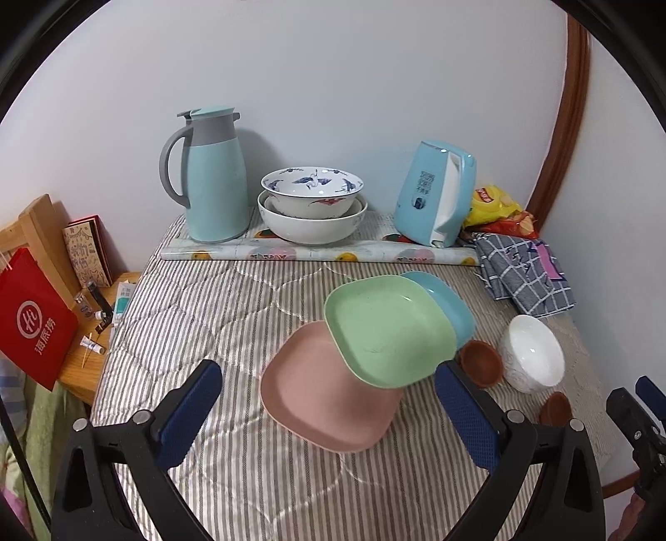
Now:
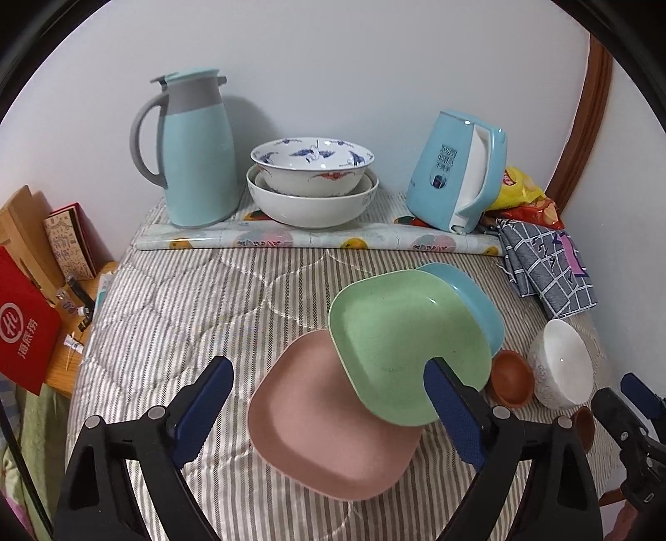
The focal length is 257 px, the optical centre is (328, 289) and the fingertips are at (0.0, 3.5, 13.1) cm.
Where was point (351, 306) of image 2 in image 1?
[342, 304]
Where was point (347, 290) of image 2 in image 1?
[338, 291]
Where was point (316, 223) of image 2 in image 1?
[315, 240]
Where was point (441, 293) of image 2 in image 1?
[415, 293]
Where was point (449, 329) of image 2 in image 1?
[422, 322]
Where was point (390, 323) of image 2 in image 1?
[374, 317]
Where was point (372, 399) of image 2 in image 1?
[361, 374]
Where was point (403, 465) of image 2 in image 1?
[385, 424]
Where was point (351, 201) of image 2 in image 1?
[344, 222]
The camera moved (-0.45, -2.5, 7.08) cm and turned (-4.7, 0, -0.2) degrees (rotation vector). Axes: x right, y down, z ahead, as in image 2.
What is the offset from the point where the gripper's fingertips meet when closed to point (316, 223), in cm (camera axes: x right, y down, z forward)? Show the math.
In image 1: (315, 240)
Lens distortion: small
Without the rotation = (315, 240) rotated by (4.7, 0, 0.2) degrees = (315, 218)
Parallax in y = 218 − 223 = -5 px, too small to triangulate
Depth by eye ≈ 32.8 cm
Right of the camera ≈ -1.5 cm
Down from the camera ≈ -8.7 cm
From the fingertips = (right, down, depth) − fingertips = (-1.5, -8.7, 32.8) − (0.0, 3.5, 13.1) = (-1.5, -12.2, 19.7) cm
Between the fingers? no
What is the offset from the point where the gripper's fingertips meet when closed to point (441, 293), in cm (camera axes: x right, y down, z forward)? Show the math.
In image 1: (415, 293)
Lens distortion: too large to triangulate
Depth by eye ≈ 24.9 cm
Right of the camera ≈ 11.7 cm
Down from the camera ≈ 0.4 cm
From the fingertips = (right, down, depth) − fingertips = (11.7, 0.4, 24.9) − (0.0, 3.5, 13.1) = (11.7, -3.1, 11.8) cm
Between the fingers? no
